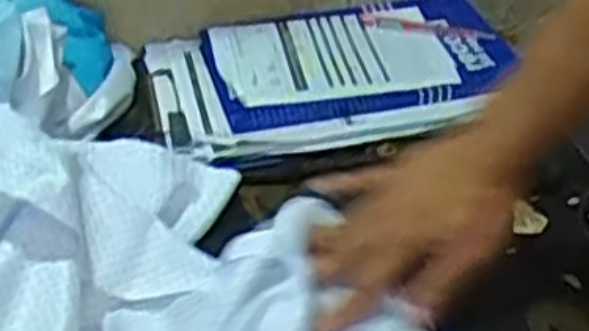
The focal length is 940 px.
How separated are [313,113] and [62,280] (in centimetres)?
31.7

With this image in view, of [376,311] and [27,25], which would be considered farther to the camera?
[27,25]

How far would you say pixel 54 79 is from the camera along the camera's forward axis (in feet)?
2.581

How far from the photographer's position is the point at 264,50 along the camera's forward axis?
0.917 m

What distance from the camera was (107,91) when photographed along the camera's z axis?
0.880m

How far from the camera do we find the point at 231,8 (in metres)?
0.999

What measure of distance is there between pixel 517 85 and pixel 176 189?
0.905 feet

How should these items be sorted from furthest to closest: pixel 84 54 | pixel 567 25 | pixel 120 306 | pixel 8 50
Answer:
1. pixel 84 54
2. pixel 8 50
3. pixel 120 306
4. pixel 567 25

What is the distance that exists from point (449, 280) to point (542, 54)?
6.26 inches

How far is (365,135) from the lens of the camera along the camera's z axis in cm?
82.2

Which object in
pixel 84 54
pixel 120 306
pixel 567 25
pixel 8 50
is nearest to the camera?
pixel 567 25

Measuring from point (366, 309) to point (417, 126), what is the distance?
24.5 cm

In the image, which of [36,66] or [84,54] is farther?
[84,54]

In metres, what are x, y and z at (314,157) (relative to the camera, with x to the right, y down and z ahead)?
(0.017, -0.007, 0.797)

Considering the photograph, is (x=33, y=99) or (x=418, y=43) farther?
(x=418, y=43)

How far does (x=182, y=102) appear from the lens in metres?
0.882

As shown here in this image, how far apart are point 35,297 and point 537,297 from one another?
0.350 meters

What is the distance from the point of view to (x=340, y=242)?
0.680 meters

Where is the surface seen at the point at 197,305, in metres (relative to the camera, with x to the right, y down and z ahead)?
(-0.067, 0.096, 0.643)

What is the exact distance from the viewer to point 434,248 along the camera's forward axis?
24.62 inches

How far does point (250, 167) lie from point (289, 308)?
0.203m

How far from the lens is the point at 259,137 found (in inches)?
32.29

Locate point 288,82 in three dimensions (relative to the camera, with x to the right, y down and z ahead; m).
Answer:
(-0.006, -0.077, 0.880)
